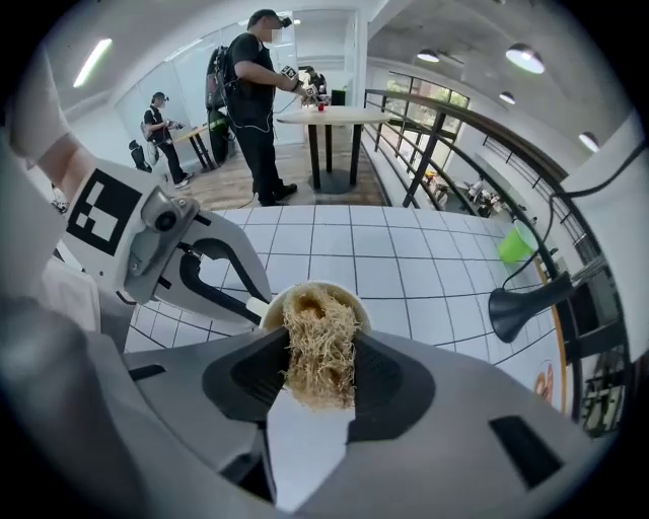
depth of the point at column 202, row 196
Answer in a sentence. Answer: It's about 1.762m away.
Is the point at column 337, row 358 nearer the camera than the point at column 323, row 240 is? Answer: Yes
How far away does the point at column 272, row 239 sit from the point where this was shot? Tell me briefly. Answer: Roughly 0.262m from the viewpoint.
